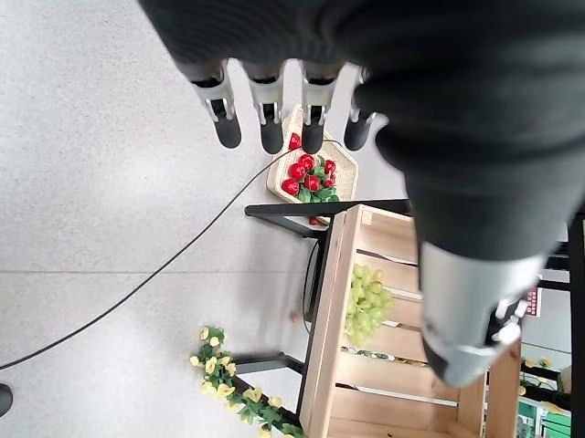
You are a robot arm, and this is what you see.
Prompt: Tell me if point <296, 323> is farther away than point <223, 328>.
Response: yep

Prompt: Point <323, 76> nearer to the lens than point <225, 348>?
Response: yep

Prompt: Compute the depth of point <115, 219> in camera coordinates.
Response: 27.5 inches

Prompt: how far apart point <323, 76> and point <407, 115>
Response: 3.3 inches

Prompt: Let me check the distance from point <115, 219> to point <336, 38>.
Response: 30.8 inches

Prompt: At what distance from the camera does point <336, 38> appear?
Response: 2.4 inches

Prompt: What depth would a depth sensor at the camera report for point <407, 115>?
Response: 2.3 inches

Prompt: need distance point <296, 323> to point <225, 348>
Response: 13.1 inches

